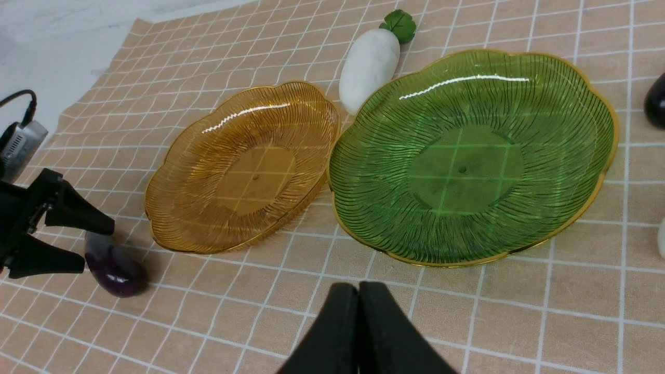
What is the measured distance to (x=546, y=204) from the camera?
38.8cm

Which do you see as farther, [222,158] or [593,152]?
[222,158]

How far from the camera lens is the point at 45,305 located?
60.1 centimetres

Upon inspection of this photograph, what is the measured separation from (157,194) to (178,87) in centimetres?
33.3

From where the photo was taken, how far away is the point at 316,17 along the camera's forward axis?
0.765 metres

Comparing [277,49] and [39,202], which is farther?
[277,49]

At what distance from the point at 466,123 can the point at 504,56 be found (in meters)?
0.073

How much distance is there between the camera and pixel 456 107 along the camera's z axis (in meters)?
0.490

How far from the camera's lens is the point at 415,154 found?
1.574ft

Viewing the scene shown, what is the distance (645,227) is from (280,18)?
2.174 ft

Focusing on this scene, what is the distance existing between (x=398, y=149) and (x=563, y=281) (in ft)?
0.681

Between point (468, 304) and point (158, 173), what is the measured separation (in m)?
0.403

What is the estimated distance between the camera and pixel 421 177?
45.9 cm

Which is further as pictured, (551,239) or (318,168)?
(318,168)

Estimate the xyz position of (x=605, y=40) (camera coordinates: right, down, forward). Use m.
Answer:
(0.264, -0.156, 0.476)

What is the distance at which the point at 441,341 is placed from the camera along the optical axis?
14.14 inches

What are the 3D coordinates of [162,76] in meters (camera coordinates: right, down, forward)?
(-0.336, -0.223, 0.886)

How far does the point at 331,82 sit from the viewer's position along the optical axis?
0.637 meters

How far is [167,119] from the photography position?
77.9cm

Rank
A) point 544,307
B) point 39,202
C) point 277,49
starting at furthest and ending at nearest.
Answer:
point 277,49
point 39,202
point 544,307

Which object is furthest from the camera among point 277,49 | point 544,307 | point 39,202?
point 277,49

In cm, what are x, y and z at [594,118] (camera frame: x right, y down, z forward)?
(20.7, -6.3, 38.9)

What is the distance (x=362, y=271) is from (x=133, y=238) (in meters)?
0.340
